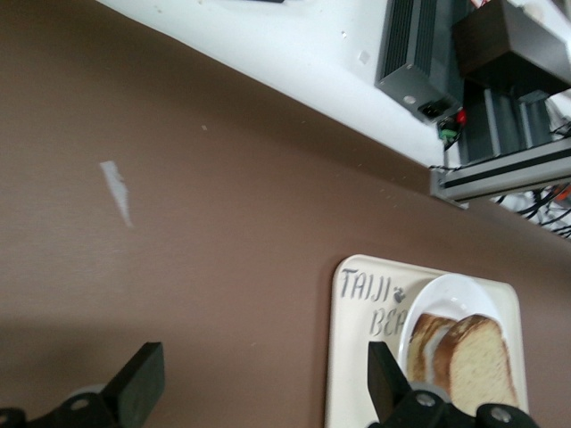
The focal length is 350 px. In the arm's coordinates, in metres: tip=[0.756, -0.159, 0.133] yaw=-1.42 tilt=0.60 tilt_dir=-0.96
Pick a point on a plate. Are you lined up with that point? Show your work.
Plate: at (437, 298)
Spot straight below the gripper: (189, 319)
Error right in the image: about 0.303 m
Error up in the image: about 0.004 m
Image right, in the arm's axes = (cos(yaw), sin(yaw)) = (cos(-1.42), sin(-1.42)) = (0.150, -0.989)
Image up, in the arm's axes = (-sin(yaw), cos(yaw)) = (0.989, 0.150)
Move = error right * image right + error up * image up = 0.303 * (0.150, -0.989) + 0.004 * (0.989, 0.150) = (0.049, -0.299) m
Target = tip + move = (0.756, -0.159) + (0.049, -0.299) = (0.805, -0.458) m
Length of the move = sqrt(0.049^2 + (-0.299)^2) = 0.303 m
Lined up (within 0.02 m)? 0.303 >= 0.02, so no
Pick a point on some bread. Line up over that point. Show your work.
Bread: at (478, 361)
Spot straight below the gripper: (189, 319)
Error right in the image: about 0.292 m
Error up in the image: about -0.060 m
Image right, in the arm's axes = (cos(yaw), sin(yaw)) = (cos(-1.42), sin(-1.42)) = (0.150, -0.989)
Image up, in the arm's axes = (-sin(yaw), cos(yaw)) = (0.989, 0.150)
Move = error right * image right + error up * image up = 0.292 * (0.150, -0.989) + (-0.060) * (0.989, 0.150) = (-0.016, -0.298) m
Target = tip + move = (0.756, -0.159) + (-0.016, -0.298) = (0.740, -0.457) m
Length of the move = sqrt((-0.016)^2 + (-0.298)^2) = 0.298 m
Already lined up (within 0.02 m)? 0.298 >= 0.02, so no
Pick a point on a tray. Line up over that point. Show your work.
Tray: at (350, 374)
Spot straight below the gripper: (189, 319)
Error right in the image: about 0.170 m
Error up in the image: about -0.068 m
Image right, in the arm's axes = (cos(yaw), sin(yaw)) = (cos(-1.42), sin(-1.42)) = (0.150, -0.989)
Image up, in the arm's axes = (-sin(yaw), cos(yaw)) = (0.989, 0.150)
Move = error right * image right + error up * image up = 0.170 * (0.150, -0.989) + (-0.068) * (0.989, 0.150) = (-0.042, -0.178) m
Target = tip + move = (0.756, -0.159) + (-0.042, -0.178) = (0.714, -0.337) m
Length of the move = sqrt((-0.042)^2 + (-0.178)^2) = 0.183 m
Already lined up (within 0.02 m)? 0.183 >= 0.02, so no
